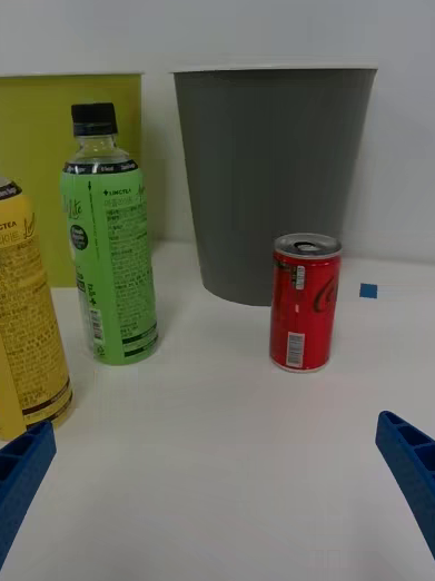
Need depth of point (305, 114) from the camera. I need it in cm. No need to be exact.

about 37 centimeters

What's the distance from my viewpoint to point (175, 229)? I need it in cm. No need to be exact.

about 65 centimeters

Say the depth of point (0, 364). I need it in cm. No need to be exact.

about 26 centimeters

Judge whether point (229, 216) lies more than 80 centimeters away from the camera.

no

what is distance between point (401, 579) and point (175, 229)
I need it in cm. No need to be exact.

about 52 centimeters

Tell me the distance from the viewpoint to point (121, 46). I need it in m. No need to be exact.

about 0.55 meters

